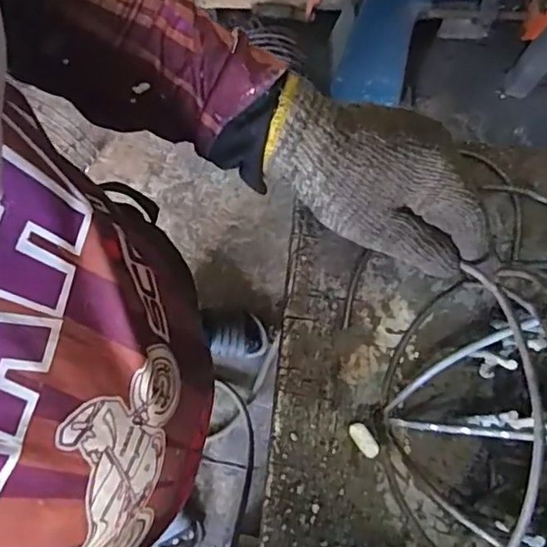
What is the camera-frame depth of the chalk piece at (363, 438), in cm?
38.6
